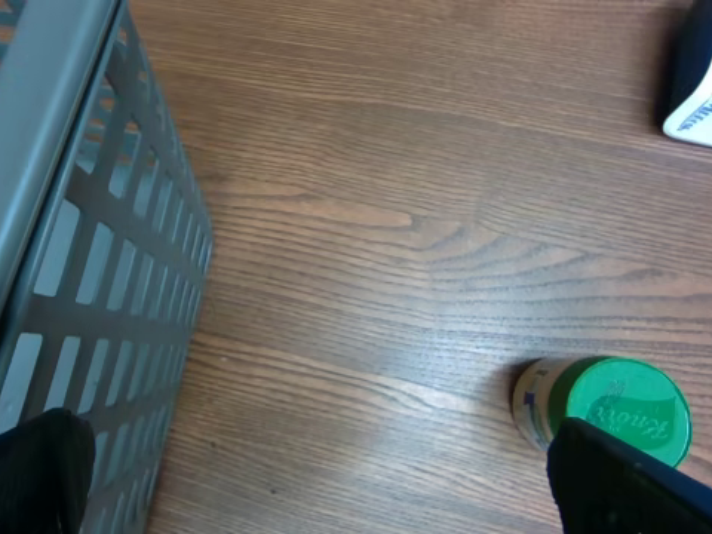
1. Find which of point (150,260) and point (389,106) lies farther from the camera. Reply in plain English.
I think point (389,106).
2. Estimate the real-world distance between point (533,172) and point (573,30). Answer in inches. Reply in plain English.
The distance is about 5.2 inches.
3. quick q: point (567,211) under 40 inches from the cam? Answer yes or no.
Yes
